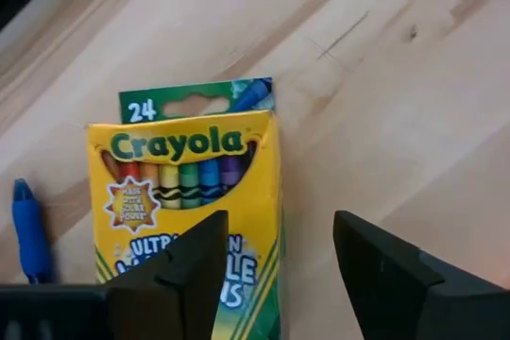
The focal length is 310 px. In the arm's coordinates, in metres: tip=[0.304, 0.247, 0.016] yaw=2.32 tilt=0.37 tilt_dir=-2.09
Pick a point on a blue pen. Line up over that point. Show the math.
Blue pen: at (35, 253)
Where the gripper would land: (287, 222)
Error right in the picture ~ -0.118 m
Error up in the picture ~ -0.018 m
Picture right, in the arm's axes = (cos(yaw), sin(yaw)) = (cos(2.32), sin(2.32)) = (-0.681, 0.732)
Picture up, in the arm's axes = (-sin(yaw), cos(yaw)) = (-0.732, -0.681)
Move = error right * picture right + error up * picture up = -0.118 * (-0.681, 0.732) + (-0.018) * (-0.732, -0.681) = (0.094, -0.074) m
Target = tip + move = (0.304, 0.247) + (0.094, -0.074) = (0.398, 0.173) m
Distance to move = sqrt(0.094**2 + (-0.074)**2) = 0.120 m
Lined up already (within 0.02 m)? 0.120 >= 0.02, so no
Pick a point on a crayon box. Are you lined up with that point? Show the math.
Crayon box: at (179, 166)
Where the gripper would land: (287, 222)
Error right in the picture ~ -0.040 m
Error up in the picture ~ 0.021 m
Picture right, in the arm's axes = (cos(yaw), sin(yaw)) = (cos(2.32), sin(2.32)) = (-0.681, 0.732)
Picture up, in the arm's axes = (-sin(yaw), cos(yaw)) = (-0.732, -0.681)
Move = error right * picture right + error up * picture up = -0.040 * (-0.681, 0.732) + 0.021 * (-0.732, -0.681) = (0.012, -0.044) m
Target = tip + move = (0.304, 0.247) + (0.012, -0.044) = (0.316, 0.203) m
Distance to move = sqrt(0.012**2 + (-0.044)**2) = 0.046 m
Lined up (within 0.02 m)? 0.046 >= 0.02, so no
